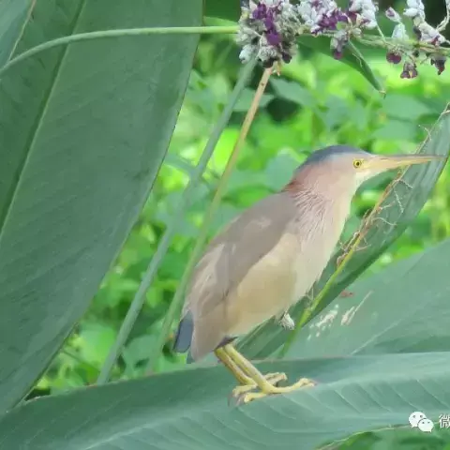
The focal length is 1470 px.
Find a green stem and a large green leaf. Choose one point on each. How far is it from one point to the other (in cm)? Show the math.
Green stem: at (175, 222), depth ~ 103.6 cm
Large green leaf: at (376, 232), depth ~ 114.0 cm
Difference in the image plane ~ 14.7 cm
Depth difference = 114.0 - 103.6 = 10.4 cm
Total distance = sqrt(difference in the image plane**2 + depth difference**2) = sqrt(14.7**2 + 10.4**2) = 18.0 cm
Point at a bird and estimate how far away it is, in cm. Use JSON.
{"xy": [273, 262], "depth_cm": 98.6}
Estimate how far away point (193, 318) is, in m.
0.991
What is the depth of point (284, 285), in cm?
98.9
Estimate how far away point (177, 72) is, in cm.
101.9
